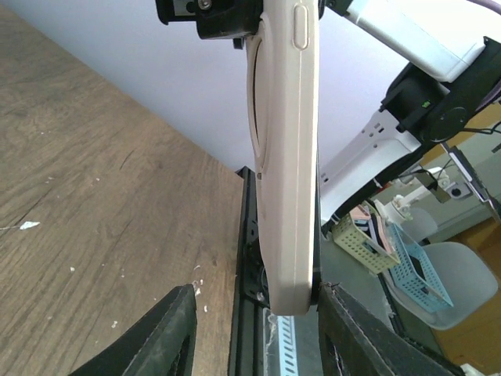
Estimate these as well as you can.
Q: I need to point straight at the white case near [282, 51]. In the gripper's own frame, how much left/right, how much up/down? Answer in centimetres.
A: Right: 1 centimetre, up: 7 centimetres.
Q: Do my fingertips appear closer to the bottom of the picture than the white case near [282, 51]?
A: Yes.
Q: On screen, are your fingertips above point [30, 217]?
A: No.
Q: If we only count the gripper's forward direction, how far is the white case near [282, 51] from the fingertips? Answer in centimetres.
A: Approx. 2 centimetres.
